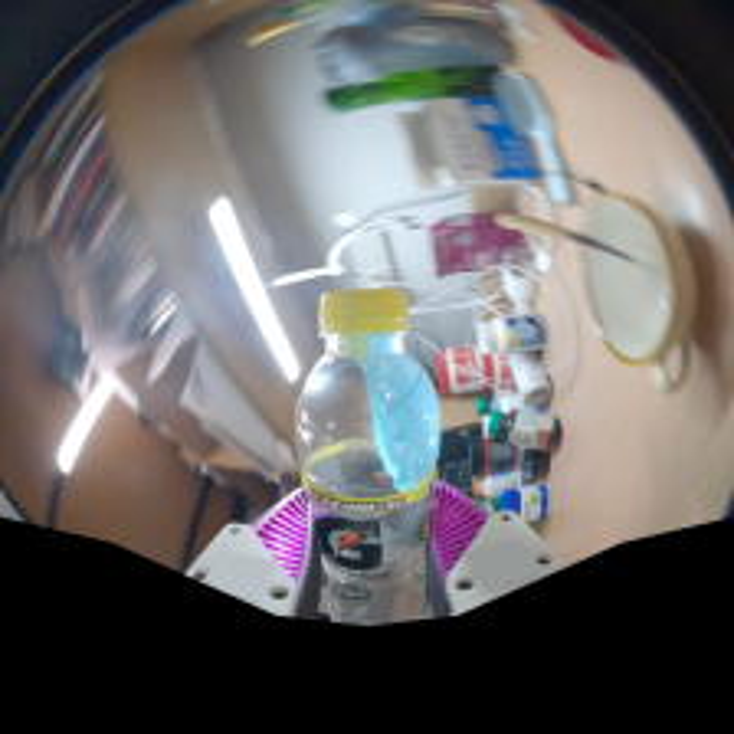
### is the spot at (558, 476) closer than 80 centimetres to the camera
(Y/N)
Y

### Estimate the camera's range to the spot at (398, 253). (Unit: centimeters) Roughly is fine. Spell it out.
Sixty-two centimetres

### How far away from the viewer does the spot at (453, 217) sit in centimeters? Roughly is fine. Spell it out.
Thirty-eight centimetres

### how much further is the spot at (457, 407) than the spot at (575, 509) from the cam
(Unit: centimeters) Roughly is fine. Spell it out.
Thirty-four centimetres

